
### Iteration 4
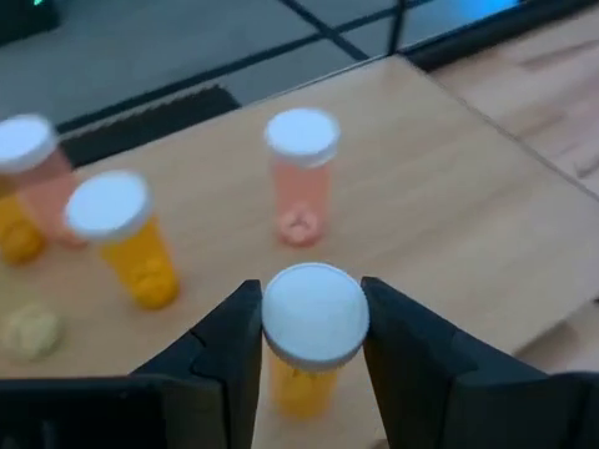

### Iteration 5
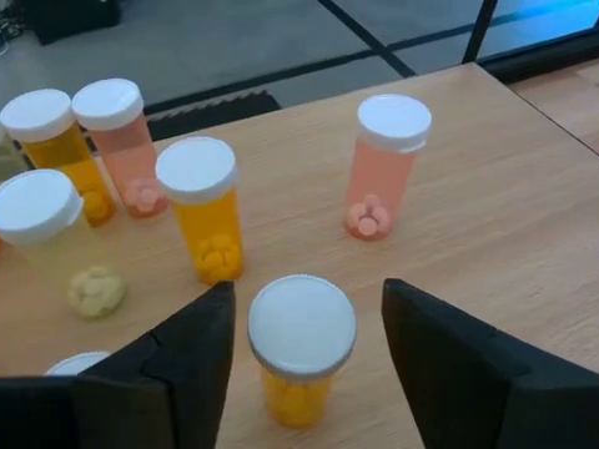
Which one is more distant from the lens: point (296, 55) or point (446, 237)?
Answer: Point (296, 55)
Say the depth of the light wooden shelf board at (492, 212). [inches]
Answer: 8.0 inches
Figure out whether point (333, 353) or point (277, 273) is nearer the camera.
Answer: Point (333, 353)
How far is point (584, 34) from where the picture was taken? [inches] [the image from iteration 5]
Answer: 15.1 inches
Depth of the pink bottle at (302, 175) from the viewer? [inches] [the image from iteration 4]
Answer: 6.2 inches
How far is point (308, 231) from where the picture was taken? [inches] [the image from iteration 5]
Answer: 7.7 inches
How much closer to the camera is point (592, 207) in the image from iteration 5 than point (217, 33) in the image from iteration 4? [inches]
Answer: 72.9 inches
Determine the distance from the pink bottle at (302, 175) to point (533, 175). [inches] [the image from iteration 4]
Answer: 5.6 inches
